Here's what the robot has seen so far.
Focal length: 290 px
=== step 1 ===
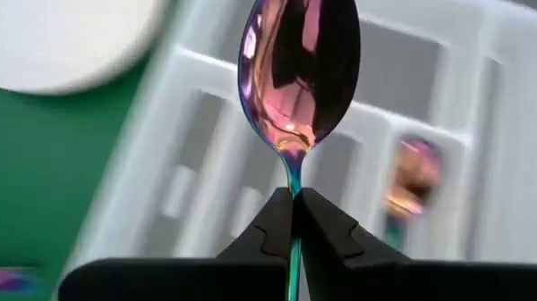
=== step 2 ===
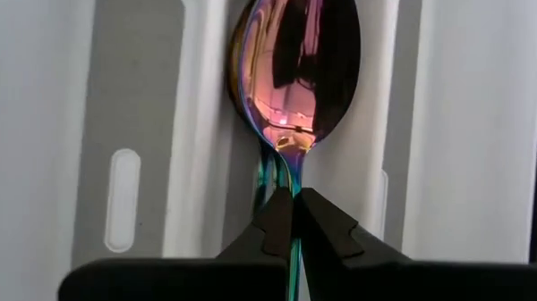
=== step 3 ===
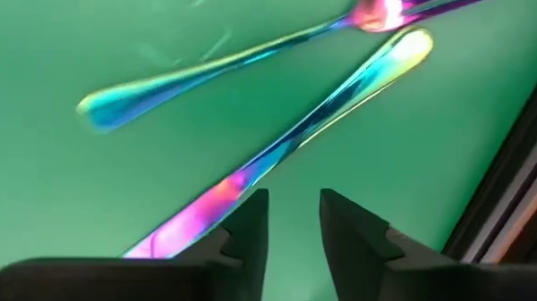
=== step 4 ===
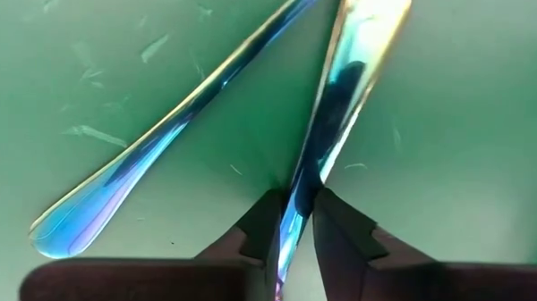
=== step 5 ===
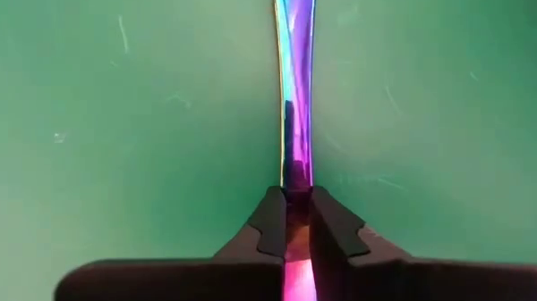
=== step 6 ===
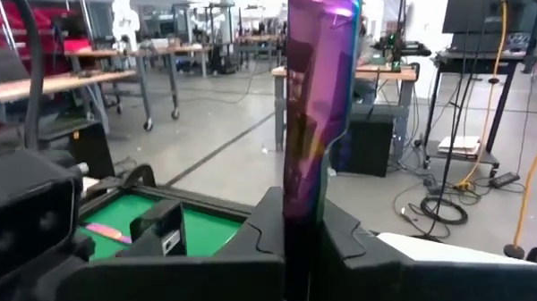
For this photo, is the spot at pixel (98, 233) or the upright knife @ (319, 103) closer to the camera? the upright knife @ (319, 103)
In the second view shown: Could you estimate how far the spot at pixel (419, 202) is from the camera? 15.3 cm
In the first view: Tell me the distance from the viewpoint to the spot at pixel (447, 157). 22.8 cm
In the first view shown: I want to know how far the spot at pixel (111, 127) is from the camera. 24.9 cm
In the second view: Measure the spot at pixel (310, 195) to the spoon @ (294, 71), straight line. 4.8 cm
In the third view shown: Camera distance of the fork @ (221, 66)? 13.8 cm
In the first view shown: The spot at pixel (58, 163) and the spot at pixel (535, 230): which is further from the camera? the spot at pixel (58, 163)
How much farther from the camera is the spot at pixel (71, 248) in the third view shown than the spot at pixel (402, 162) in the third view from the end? 8.1 cm
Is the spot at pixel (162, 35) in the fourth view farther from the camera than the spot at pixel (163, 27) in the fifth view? no
